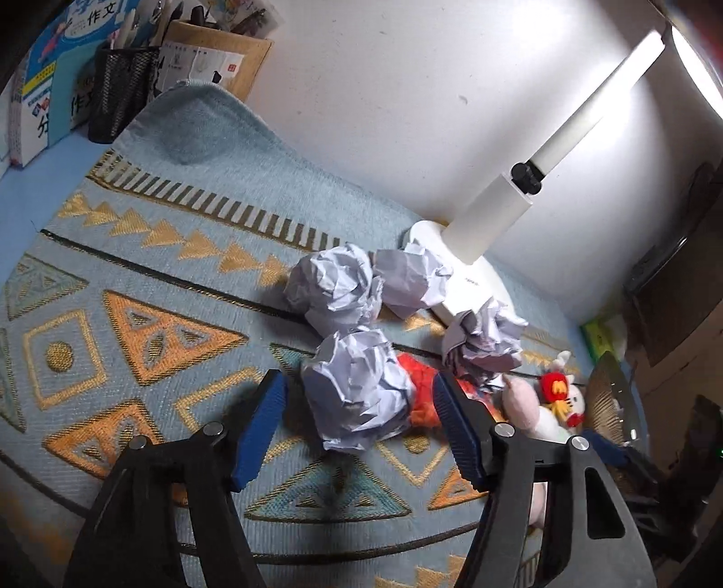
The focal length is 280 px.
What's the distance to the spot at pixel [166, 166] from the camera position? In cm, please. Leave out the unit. 16
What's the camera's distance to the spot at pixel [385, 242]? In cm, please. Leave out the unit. 25
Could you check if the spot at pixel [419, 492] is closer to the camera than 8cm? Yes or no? No.
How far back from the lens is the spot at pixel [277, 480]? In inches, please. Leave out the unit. 4
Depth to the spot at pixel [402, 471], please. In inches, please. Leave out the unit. 5
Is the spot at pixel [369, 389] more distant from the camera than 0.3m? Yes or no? No.
